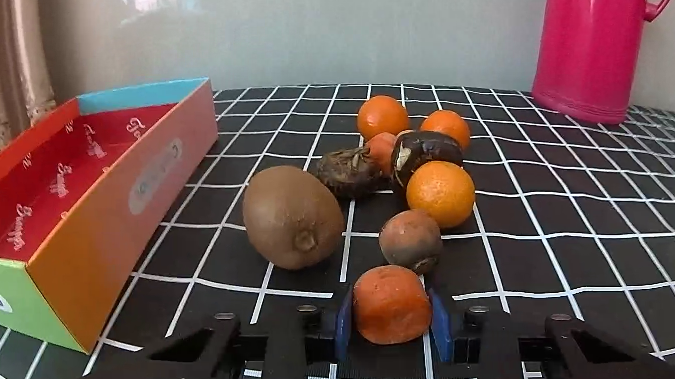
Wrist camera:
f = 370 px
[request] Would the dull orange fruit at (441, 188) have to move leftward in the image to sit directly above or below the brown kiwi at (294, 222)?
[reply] Yes.
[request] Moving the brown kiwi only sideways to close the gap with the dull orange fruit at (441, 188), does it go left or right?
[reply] Right.
